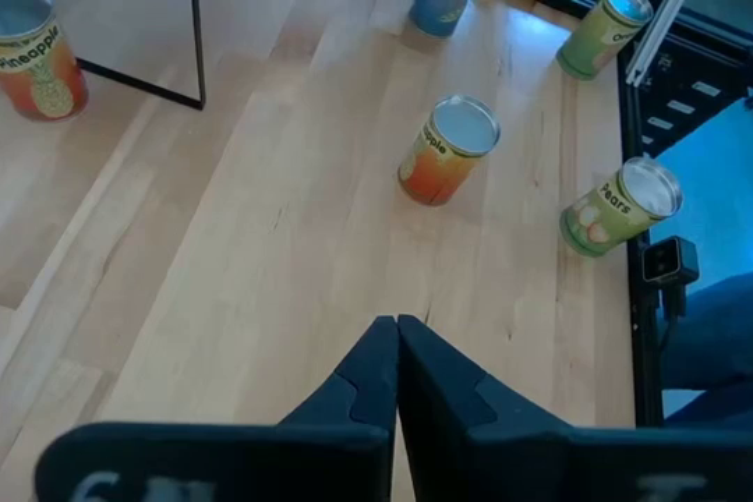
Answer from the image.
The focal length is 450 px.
how long is the orange can at 459,134
=> I make the orange can at 459,134 about 114 millimeters.
Jaw opening for the orange can at 459,134?
=> 59 millimeters or so.
In this image, is the green-labelled can at 639,197 narrower than 100 millimeters?
=> Yes.
What's the depth to the green-labelled can at 639,197?
=> Somewhere near 432 millimeters.
Which has the lower depth value, the green can at 604,42 or the orange can at 459,134?
=> Going with the orange can.
